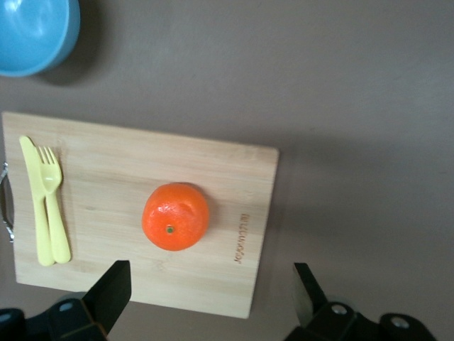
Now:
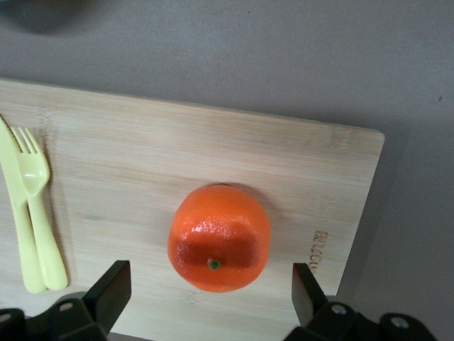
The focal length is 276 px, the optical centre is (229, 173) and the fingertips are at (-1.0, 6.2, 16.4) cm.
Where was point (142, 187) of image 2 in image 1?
[125, 186]
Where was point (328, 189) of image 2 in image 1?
[247, 185]
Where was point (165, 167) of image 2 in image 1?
[141, 172]
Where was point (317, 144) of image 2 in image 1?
[237, 157]
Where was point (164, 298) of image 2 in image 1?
[141, 267]
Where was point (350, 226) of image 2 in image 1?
[262, 210]
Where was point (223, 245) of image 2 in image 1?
[175, 218]
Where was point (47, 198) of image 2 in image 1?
[59, 195]
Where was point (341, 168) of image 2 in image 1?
[253, 172]
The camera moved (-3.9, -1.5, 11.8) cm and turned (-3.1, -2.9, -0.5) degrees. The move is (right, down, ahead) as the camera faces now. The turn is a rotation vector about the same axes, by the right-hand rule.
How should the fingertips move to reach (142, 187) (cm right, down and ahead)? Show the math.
Match in image 1: (125, 186)
Lens distortion: small
With the camera's turn undone = (125, 186) rotated by (3.1, 2.9, 0.5) degrees = (141, 170)
Parallax in y = 170 - 187 = -17 px
Pixels from centre = 170 - 173 = -3 px
Depth = (focal length · move down - pixels from centre · move ahead) / parallax = (276 · (-1.5) - (-3) · 11.8) / (-17) = (-414 - (-35.4)) / (-17) = -378.6 / (-17) = 22.3 cm
Right of the camera = (x - centre x) · depth / focal length = (142 - 229) · 22.3 / 276 = -7.0 cm
Down from the camera = (y - centre y) · depth / focal length = (187 - 173) · 22.3 / 276 = 1.1 cm
From the fingertips = (right, down, depth) - fingertips = (-7.0, 1.1, 22.3) - (-1.0, 6.2, 16.4) = (-6.0, -5.1, 5.9) cm
Would closing now pinch that exact spot? no
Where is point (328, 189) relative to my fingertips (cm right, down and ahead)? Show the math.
Match in image 1: (247, 185)
Lens distortion: small
With the camera's turn undone = (247, 185) rotated by (3.1, 2.9, 0.5) degrees = (261, 170)
Parallax in x = 261 - 328 = -67 px
Pixels from centre = 261 - 229 = 32 px
Depth = (focal length · move right - pixels from centre · move ahead) / parallax = (276 · (-3.9) - 32 · 11.8) / (-67) = (-1076.4 - 377.6) / (-67) = -1454 / (-67) = 21.7 cm
Right of the camera = (x - centre x) · depth / focal length = (328 - 229) · 21.7 / 276 = 7.8 cm
Down from the camera = (y - centre y) · depth / focal length = (189 - 173) · 21.7 / 276 = 1.3 cm
From the fingertips = (right, down, depth) - fingertips = (7.8, 1.3, 21.7) - (-1.0, 6.2, 16.4) = (8.8, -4.9, 5.3) cm
Would closing now pinch that exact spot? no
